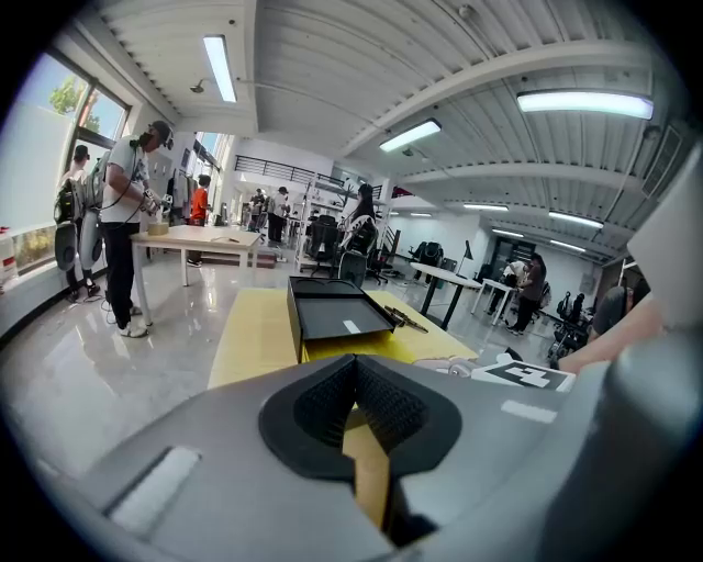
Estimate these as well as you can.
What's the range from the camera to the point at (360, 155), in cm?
1604.6 cm

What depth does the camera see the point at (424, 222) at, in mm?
24870 mm

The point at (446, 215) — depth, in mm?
23561 mm

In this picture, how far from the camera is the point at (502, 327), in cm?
1311.3 cm

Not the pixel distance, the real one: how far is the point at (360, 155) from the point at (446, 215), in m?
16.034 m

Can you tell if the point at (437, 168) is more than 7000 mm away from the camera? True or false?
true

